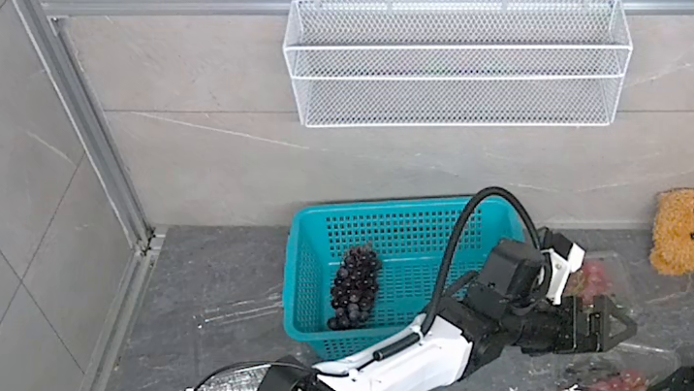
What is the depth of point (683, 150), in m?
1.142
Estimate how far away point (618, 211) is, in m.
1.243
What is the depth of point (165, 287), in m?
1.158
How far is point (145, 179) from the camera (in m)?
1.190
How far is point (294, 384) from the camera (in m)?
0.564
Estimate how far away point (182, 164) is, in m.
1.160
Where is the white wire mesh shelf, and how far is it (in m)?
(349, 71), 0.900 m
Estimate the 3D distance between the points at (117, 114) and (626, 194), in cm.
83.0
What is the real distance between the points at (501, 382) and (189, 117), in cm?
62.8
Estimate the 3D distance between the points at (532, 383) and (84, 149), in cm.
77.4
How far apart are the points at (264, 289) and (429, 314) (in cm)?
53.5
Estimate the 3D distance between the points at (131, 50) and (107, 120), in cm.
14.2
